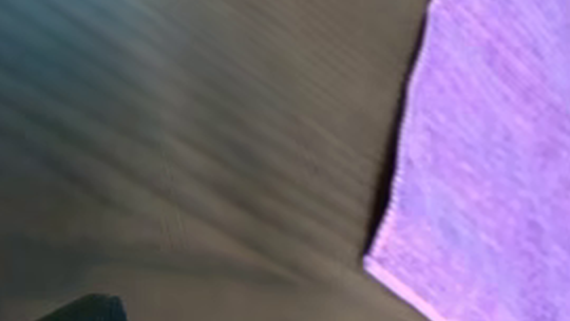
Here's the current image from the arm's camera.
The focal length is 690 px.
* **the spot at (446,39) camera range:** 12 inches
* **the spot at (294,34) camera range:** 10 inches
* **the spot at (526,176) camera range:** 13 inches
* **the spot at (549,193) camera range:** 14 inches
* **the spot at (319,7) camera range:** 10 inches
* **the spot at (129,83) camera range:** 8 inches
